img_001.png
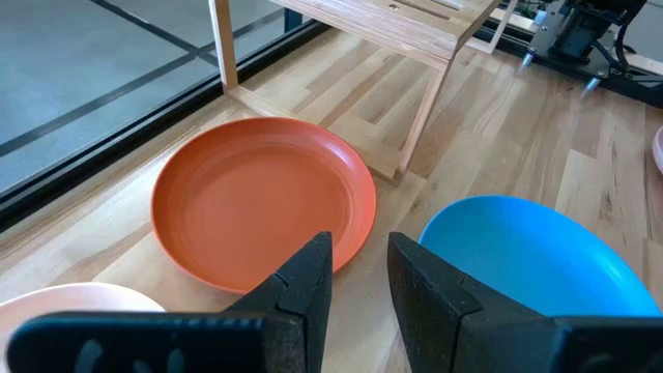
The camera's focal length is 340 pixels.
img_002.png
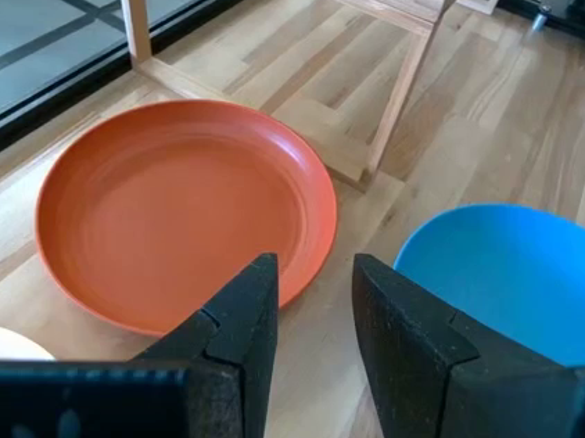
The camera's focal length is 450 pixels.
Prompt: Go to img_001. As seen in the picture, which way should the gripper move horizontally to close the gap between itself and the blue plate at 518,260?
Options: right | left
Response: right

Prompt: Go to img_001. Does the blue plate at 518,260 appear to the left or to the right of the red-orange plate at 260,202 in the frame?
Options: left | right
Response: right

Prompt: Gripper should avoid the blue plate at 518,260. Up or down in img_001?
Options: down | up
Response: up

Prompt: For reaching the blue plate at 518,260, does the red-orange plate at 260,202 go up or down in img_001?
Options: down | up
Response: down

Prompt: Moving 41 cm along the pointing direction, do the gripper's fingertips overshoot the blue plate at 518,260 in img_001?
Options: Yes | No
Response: Yes

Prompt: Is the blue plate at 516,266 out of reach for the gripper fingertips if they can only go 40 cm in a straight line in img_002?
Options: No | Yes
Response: No

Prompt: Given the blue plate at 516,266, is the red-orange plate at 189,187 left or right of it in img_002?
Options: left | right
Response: left

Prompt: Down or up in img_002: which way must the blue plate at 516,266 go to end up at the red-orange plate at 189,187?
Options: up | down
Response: up

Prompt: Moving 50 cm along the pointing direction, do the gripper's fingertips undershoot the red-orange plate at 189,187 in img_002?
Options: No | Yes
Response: No

